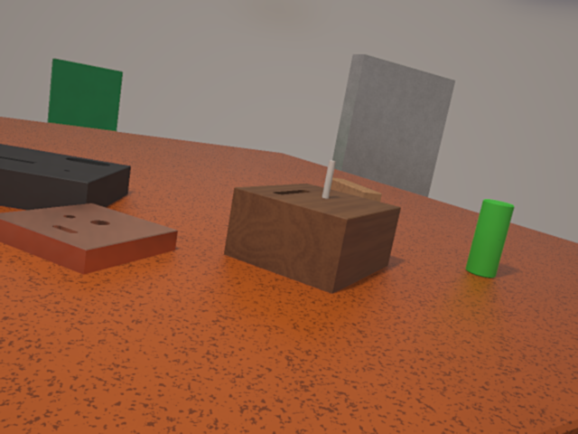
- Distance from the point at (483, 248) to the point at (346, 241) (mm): 158
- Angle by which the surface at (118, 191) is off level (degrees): 90
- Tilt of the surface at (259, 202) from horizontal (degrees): 90
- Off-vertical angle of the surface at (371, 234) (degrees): 0
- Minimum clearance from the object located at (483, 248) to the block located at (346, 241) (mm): 74
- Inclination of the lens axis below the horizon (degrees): 11
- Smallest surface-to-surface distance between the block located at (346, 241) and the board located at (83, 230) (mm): 32
